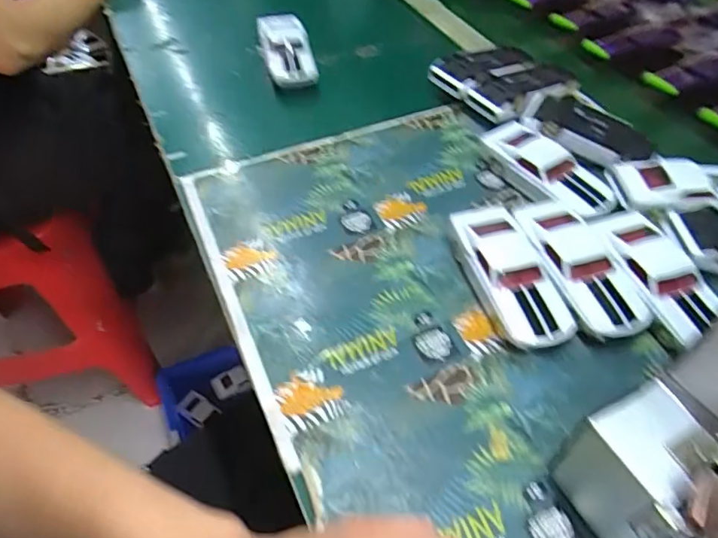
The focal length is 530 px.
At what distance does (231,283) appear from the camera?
437 mm

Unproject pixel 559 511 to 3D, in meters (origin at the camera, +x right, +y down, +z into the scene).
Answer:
(0.121, 0.147, 0.322)

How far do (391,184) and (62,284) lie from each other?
62.7 cm

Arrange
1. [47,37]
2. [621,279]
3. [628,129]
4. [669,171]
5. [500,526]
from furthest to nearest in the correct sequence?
[47,37] → [628,129] → [669,171] → [621,279] → [500,526]

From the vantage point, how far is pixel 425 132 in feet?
1.834

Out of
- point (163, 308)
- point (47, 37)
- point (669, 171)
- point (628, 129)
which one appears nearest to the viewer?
point (669, 171)

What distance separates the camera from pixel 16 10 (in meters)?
0.629

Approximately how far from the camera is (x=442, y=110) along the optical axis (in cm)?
58.0

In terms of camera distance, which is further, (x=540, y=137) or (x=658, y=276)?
(x=540, y=137)

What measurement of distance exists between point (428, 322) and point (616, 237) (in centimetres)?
16.6

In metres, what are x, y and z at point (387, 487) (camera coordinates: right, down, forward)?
(0.018, 0.136, 0.330)

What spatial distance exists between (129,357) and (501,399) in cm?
86.9

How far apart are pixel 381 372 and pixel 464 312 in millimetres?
84

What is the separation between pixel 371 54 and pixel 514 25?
0.251m

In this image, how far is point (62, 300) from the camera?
0.877 meters

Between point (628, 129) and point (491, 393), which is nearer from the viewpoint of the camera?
point (491, 393)

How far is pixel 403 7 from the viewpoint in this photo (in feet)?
2.735

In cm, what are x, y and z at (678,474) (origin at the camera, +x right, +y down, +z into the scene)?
(15.2, 9.8, 25.4)

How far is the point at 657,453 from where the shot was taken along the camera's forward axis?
26.4 centimetres

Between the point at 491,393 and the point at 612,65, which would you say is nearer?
the point at 491,393

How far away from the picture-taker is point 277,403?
0.367 metres

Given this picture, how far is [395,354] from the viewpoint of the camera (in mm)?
390

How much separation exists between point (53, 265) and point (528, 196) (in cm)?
70.7
